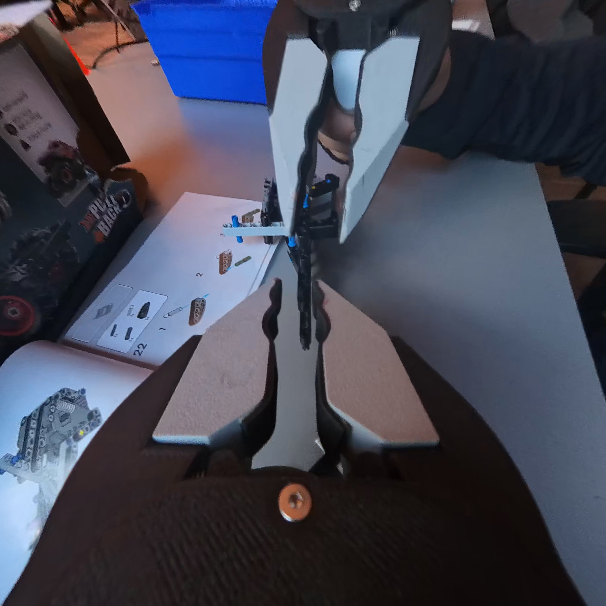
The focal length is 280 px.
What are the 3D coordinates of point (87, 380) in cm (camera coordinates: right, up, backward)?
(-12.7, -4.6, -16.0)

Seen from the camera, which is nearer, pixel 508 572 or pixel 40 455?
pixel 508 572

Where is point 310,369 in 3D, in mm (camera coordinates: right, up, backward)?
(4, -46, -189)

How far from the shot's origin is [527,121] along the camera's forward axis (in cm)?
27.1

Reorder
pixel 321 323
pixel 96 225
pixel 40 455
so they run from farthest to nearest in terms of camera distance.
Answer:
pixel 96 225
pixel 40 455
pixel 321 323

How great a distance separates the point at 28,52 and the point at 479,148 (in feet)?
1.258

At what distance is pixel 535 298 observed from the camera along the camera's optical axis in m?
0.213

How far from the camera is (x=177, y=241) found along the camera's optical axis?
265 millimetres

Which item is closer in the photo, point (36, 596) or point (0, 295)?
point (36, 596)

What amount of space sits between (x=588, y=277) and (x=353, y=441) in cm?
148.4

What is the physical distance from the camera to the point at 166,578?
40mm

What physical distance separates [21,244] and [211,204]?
6.19 inches

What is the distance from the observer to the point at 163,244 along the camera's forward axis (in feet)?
0.862

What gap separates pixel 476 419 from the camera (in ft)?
0.225

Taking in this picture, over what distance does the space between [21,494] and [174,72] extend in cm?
52.5

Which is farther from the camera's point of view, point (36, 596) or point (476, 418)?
point (476, 418)

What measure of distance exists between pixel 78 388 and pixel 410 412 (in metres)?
0.181

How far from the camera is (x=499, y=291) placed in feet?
0.714

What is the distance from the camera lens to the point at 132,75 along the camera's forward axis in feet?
1.730

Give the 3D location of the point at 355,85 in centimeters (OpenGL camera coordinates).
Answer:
(3.1, 13.0, -17.0)

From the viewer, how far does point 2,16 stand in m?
0.189

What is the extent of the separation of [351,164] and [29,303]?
0.229 meters

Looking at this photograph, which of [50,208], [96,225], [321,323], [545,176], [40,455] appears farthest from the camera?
[545,176]
